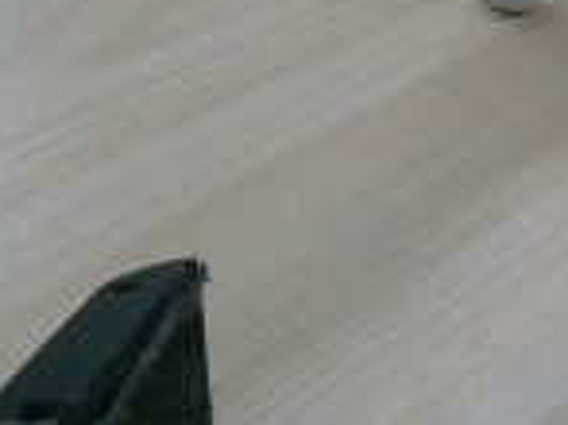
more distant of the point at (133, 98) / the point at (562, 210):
The point at (133, 98)
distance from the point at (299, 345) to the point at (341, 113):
0.061 metres
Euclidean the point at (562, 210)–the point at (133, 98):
0.100 metres
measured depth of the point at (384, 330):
0.157 metres
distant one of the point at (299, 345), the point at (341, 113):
The point at (341, 113)
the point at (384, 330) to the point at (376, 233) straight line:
0.023 metres
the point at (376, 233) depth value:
0.172 metres
